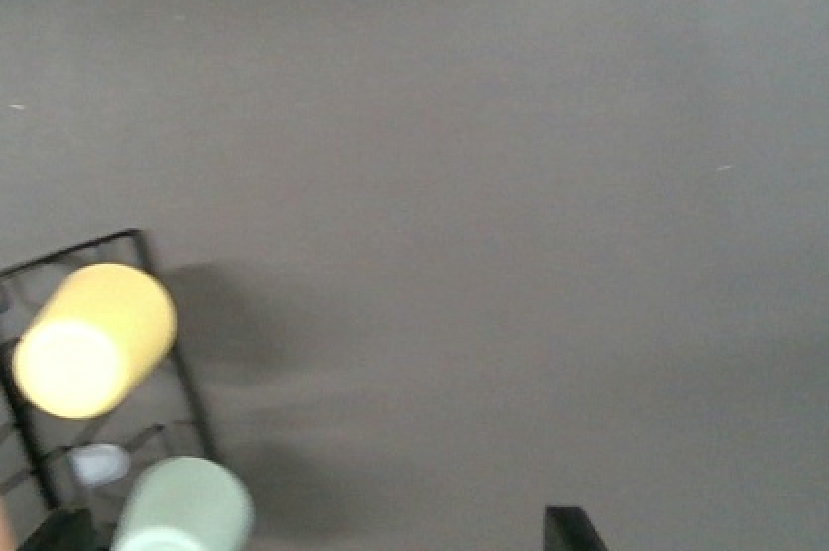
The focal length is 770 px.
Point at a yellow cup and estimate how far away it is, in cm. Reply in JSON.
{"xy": [104, 330], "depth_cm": 40.9}
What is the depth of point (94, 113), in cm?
53.7
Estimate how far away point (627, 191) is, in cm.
54.2
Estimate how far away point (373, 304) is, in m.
0.557
